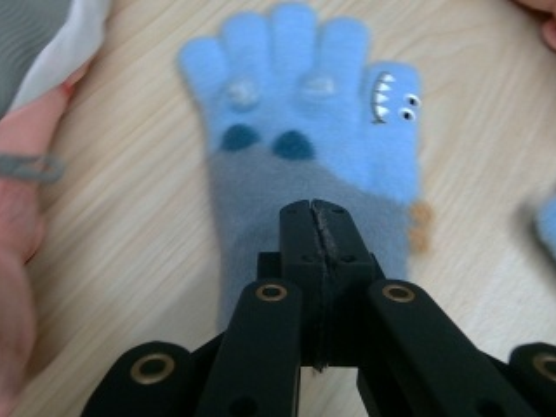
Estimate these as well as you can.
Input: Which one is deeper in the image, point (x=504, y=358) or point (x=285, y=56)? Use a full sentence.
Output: In terms of distance to the camera, between point (x=285, y=56) and point (x=504, y=358) the larger belongs to point (x=285, y=56).
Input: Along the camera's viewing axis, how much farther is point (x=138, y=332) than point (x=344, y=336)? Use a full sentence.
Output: Along the optical axis, point (x=138, y=332) is offset behind point (x=344, y=336) by 4.0 centimetres.
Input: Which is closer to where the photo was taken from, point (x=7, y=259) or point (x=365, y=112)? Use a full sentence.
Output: Point (x=7, y=259) and point (x=365, y=112) differ in depth, and the closer of them is point (x=7, y=259).
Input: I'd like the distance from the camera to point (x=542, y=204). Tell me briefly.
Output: Measured from the camera, point (x=542, y=204) is 13.3 centimetres away.
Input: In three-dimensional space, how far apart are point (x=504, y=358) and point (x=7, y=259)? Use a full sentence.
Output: A straight line from point (x=504, y=358) to point (x=7, y=259) would be 14.6 centimetres long.
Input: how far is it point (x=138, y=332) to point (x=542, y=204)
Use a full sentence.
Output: The direct distance between point (x=138, y=332) and point (x=542, y=204) works out to 14.5 centimetres.
